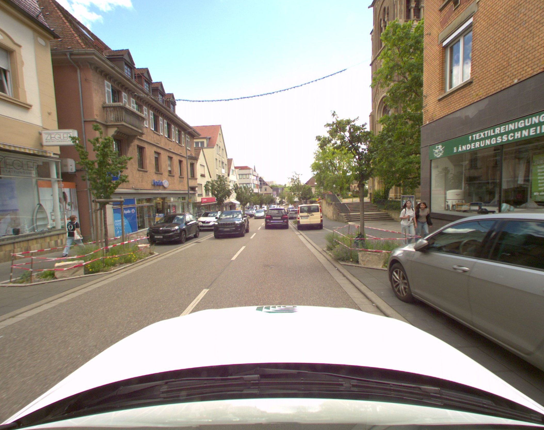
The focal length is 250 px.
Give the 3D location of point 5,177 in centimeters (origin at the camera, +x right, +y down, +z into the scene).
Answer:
(-919, -129, 864)

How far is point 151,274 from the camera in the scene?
6.56 m

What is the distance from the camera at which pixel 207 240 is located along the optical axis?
1397 centimetres

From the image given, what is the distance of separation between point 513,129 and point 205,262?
30.1ft

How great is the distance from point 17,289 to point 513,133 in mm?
12546

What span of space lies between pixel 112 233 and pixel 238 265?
35.0 feet

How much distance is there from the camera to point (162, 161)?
20695 mm

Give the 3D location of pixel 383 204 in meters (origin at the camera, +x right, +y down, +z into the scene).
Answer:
(11.58, -1.12, 25.92)

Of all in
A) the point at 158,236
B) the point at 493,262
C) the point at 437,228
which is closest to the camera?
the point at 493,262

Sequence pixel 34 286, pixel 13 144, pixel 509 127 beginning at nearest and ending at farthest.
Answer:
1. pixel 34 286
2. pixel 509 127
3. pixel 13 144

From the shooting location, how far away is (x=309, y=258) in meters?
7.88

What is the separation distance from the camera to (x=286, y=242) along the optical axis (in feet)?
38.8

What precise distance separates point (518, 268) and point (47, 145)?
13856 mm

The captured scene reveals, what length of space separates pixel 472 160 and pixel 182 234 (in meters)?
12.5

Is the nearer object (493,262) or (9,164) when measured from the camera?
(493,262)

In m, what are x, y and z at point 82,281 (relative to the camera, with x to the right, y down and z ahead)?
(-4.67, 1.60, 6.19)

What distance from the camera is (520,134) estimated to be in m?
6.28

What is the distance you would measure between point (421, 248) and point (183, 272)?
216 inches

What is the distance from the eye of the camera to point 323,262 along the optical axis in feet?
23.8

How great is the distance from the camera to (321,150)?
7.77 m

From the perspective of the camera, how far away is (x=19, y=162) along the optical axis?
9572 millimetres

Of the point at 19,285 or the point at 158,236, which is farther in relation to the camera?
the point at 158,236

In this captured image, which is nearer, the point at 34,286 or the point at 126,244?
the point at 34,286
